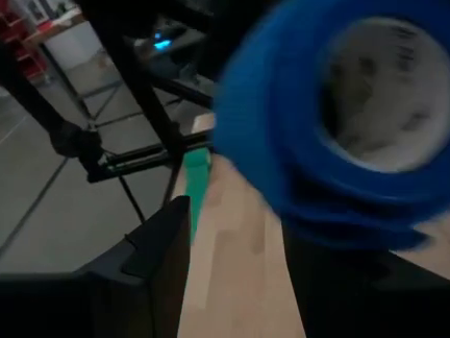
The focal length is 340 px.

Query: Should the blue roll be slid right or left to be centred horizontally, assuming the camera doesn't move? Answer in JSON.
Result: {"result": "left"}
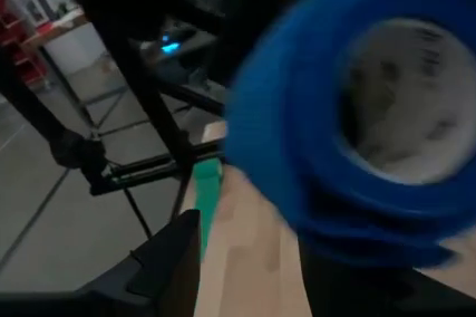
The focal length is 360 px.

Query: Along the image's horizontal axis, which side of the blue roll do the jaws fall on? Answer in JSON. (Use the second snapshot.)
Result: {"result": "left"}
